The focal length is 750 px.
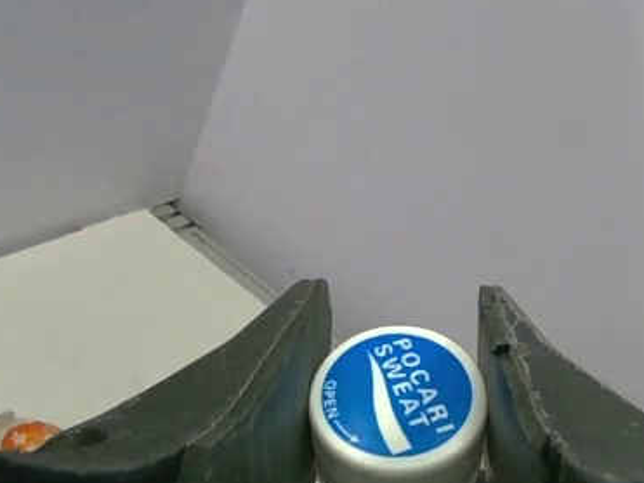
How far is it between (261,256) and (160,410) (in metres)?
1.069

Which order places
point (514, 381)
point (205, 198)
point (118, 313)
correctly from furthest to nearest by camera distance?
point (205, 198) → point (118, 313) → point (514, 381)

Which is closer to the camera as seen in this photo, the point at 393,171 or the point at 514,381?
the point at 514,381

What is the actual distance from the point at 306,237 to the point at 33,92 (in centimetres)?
40.8

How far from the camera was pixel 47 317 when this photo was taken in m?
0.919

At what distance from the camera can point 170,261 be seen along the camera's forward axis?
1.073 metres

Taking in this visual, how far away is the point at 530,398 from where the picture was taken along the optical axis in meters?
0.086

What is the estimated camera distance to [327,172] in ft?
3.428

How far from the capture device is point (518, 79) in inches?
33.73

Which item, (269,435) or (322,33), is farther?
(322,33)

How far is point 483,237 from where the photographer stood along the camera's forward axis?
0.939 m

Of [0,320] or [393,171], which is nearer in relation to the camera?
[0,320]

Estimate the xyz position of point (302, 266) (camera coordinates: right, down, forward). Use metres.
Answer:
(-0.024, 0.036, 1.113)

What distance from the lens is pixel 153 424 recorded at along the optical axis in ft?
0.272

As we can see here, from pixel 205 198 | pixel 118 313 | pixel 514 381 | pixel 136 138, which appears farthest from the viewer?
pixel 205 198

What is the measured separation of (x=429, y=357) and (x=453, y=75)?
81.8 centimetres

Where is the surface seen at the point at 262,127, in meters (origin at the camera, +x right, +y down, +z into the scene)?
(-0.080, -0.162, 1.087)

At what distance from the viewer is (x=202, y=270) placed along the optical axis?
1080 mm

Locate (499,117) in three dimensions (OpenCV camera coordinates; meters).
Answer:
(0.215, -0.150, 0.884)

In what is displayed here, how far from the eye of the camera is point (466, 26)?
0.873m

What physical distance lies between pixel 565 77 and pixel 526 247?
21.5 centimetres

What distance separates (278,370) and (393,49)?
0.877 meters

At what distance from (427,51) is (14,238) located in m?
0.556
